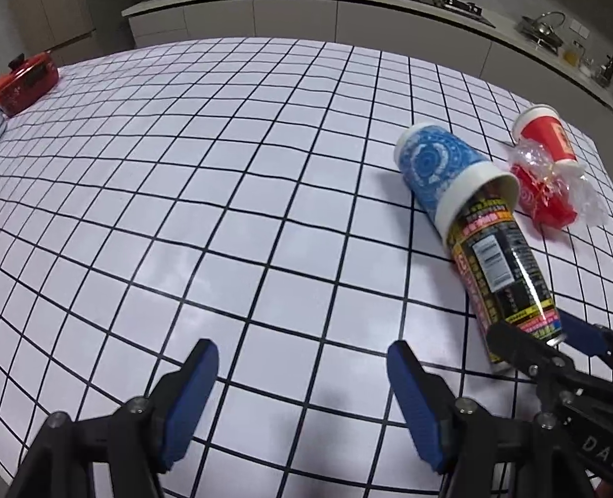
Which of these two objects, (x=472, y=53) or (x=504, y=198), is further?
(x=472, y=53)

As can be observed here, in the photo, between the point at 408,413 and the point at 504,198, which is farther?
the point at 504,198

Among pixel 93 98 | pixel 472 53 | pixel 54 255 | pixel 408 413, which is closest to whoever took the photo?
pixel 408 413

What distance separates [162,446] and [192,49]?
1.771ft

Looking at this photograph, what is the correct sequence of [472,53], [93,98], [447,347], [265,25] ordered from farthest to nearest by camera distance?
[265,25] → [472,53] → [93,98] → [447,347]

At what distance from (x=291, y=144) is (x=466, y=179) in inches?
6.00

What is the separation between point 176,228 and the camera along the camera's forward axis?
20.4 centimetres

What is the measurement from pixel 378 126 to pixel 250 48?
272mm

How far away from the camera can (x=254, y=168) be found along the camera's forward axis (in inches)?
9.31

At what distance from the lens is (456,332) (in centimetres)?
16.8

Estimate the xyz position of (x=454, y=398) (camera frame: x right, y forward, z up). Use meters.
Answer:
(0.045, 0.074, -0.044)

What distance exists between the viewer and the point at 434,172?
7.06 inches

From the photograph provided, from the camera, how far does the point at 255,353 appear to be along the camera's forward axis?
0.16 m

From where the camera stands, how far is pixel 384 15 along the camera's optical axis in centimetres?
107.4

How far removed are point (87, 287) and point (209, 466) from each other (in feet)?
0.49

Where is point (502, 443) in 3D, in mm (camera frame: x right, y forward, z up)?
(55, 57, -53)

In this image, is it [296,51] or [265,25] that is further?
[265,25]

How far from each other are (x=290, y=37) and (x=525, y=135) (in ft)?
4.83

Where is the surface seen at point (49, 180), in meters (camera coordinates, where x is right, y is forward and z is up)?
(-0.285, 0.239, 0.082)

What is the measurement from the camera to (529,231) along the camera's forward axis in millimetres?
214

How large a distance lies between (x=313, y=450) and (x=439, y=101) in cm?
38.1

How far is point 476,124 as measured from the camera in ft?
0.97

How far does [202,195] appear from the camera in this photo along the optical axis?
0.22 m
